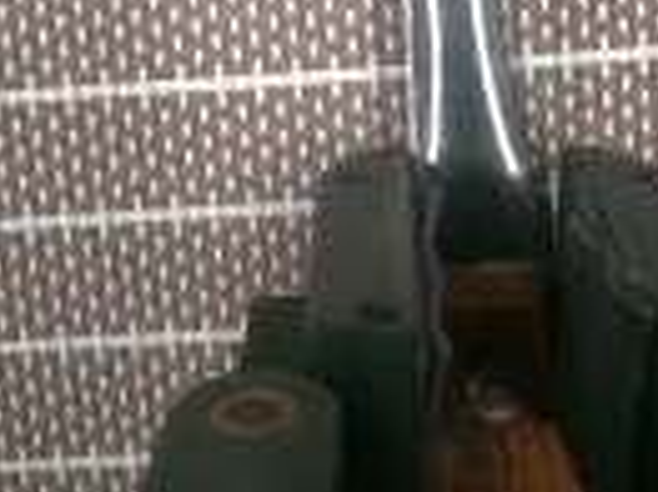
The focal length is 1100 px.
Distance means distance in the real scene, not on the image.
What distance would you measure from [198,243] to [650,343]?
0.179 feet

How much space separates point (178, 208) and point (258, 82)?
0.050ft

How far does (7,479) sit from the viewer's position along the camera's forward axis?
120mm

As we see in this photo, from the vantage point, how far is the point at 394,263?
7.6 cm

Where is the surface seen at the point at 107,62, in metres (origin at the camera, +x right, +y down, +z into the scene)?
(-0.022, -0.018, 0.109)

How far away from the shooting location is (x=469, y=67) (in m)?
0.089

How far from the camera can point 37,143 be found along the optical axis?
4.37 inches

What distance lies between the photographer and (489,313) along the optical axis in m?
0.090

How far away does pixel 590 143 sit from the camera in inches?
4.08

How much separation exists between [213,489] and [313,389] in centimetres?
1.1

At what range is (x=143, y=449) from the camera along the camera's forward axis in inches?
4.65

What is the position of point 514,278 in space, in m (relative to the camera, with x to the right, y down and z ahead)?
(0.015, 0.003, 0.089)

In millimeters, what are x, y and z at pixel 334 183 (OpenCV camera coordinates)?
(1, -5, 86)

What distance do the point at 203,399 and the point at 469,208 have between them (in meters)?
0.029

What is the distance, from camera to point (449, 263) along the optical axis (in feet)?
0.295

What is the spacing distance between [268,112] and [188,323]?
0.077ft

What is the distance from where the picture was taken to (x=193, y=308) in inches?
4.49
